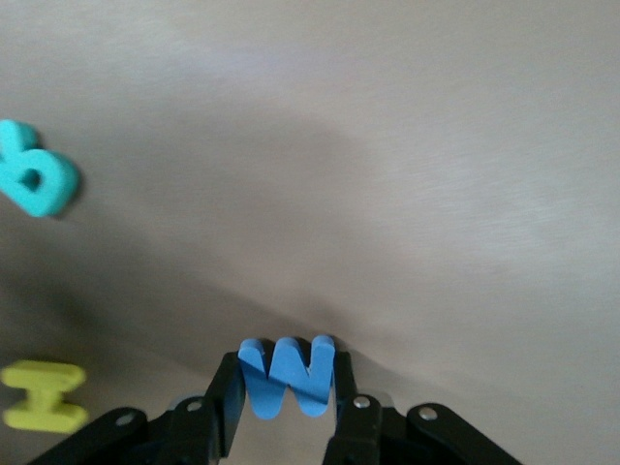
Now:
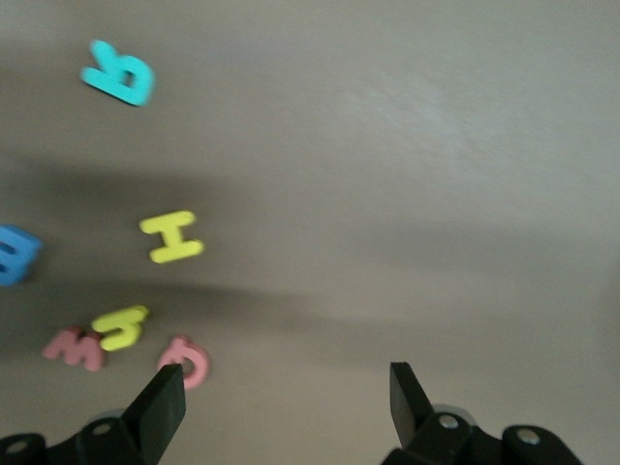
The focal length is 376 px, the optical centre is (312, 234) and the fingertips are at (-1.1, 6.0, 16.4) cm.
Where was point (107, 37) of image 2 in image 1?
[20, 115]
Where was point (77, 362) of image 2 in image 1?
out of view
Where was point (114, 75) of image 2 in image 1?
[14, 170]
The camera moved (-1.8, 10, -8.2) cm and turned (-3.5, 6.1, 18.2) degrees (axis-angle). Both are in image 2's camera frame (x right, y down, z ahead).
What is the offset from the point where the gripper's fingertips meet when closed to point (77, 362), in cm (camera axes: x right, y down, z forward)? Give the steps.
In image 1: out of view, so can't triangulate
Depth by eye ≈ 24.9 cm
Right of the camera ≈ -15.8 cm
Down from the camera ≈ 8.6 cm
Offset = (right, down, depth) - fingertips = (-15.8, 8.6, 24.9) - (-1.1, 6.0, 16.4) = (-14.7, 2.6, 8.5) cm
Between the fingers? no
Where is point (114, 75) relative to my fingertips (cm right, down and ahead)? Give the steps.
In image 1: (14, 170)
Lens distortion: small
Corrected for the turn = (14, 170) rotated by (3.5, -6.1, -18.2) degrees = (-68, 253)
Shift in x = -68 - 114 = -182 px
Pixels from centre = -68 - 312 = -380 px
Depth = (focal length · move right - pixels from centre · move ahead) / shift = (376 · (-1.8) - (-380) · (-8.2)) / (-182) = (-676.8 - 3116) / (-182) = -3792.8 / (-182) = 20.8 cm
Right of the camera = (x - centre x) · depth / focal length = (114 - 312) · 20.8 / 376 = -11.0 cm
Down from the camera = (y - centre y) · depth / focal length = (75 - 234) · 20.8 / 376 = -8.8 cm
Offset = (right, down, depth) - fingertips = (-11.0, -8.8, 20.8) - (-1.1, 6.0, 16.4) = (-9.9, -14.8, 4.4) cm
Between the fingers? no
